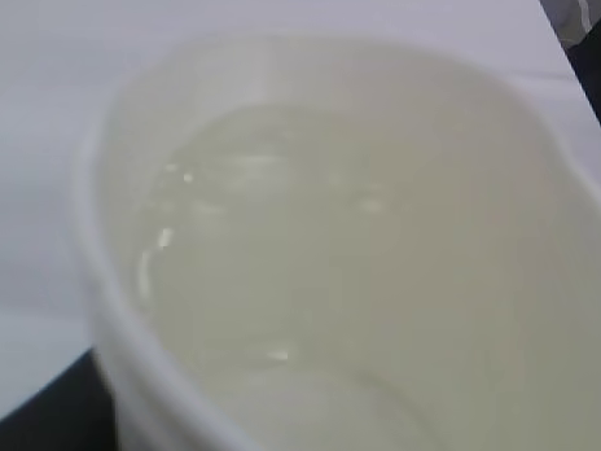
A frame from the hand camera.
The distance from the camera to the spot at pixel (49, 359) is 21.6 centimetres.
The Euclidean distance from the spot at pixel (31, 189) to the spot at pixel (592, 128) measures 27.8 centimetres.
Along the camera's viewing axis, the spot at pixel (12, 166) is 28.0 centimetres out.
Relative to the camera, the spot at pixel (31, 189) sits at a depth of 27.1 centimetres.
